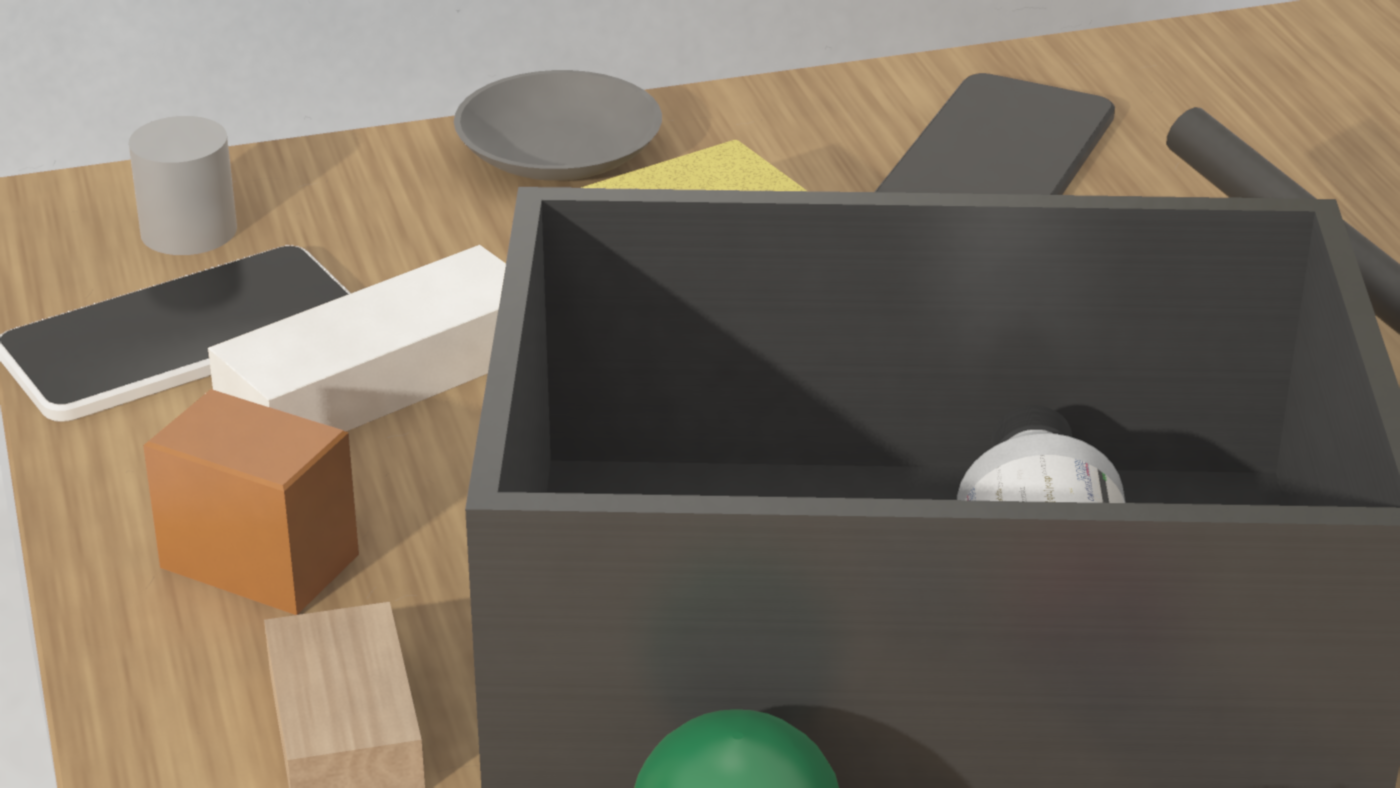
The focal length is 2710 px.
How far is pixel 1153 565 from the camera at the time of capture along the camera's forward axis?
838 mm

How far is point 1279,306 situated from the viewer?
1.008 meters

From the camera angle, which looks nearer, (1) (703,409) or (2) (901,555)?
(2) (901,555)

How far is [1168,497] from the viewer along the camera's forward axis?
1037 mm

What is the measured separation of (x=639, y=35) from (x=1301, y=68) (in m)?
0.371

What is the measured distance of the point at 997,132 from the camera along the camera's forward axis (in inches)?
49.91

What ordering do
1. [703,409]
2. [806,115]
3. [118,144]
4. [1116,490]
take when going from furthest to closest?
1. [118,144]
2. [806,115]
3. [703,409]
4. [1116,490]

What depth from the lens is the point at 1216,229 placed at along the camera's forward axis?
39.00 inches

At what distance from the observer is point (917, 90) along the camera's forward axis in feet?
4.332

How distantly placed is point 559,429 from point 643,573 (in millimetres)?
211

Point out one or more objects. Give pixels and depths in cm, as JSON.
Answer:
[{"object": "block", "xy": [252, 500], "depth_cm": 95.8}]

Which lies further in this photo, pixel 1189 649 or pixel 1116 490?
pixel 1116 490

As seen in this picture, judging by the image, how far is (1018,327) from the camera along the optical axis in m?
1.017

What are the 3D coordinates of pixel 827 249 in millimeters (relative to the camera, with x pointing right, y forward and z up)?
(47, 1000, 53)

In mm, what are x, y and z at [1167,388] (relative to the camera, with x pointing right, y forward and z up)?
(178, 1030, 2)

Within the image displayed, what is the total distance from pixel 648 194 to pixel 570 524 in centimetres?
19.7

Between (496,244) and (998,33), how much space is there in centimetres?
47.8

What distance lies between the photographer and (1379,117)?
1.298 m
